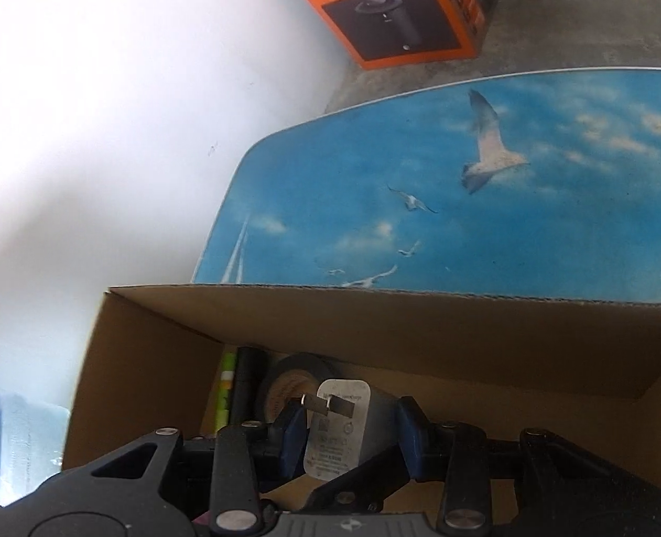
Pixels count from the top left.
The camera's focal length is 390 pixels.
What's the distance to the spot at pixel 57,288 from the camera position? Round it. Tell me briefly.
Depth: 65 centimeters.

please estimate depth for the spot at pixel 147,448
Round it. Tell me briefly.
Depth: 8 centimeters.

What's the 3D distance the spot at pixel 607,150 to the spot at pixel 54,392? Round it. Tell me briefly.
About 92 centimeters apart.

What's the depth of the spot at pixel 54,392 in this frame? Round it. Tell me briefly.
Depth: 63 centimeters.

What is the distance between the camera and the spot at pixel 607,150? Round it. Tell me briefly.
Maybe 19 centimeters.

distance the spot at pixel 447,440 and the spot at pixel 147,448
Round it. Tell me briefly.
Around 7 centimeters.

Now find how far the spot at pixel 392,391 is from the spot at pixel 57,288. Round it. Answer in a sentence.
It's about 73 centimeters.

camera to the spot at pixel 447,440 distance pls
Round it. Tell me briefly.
Approximately 9 centimeters.

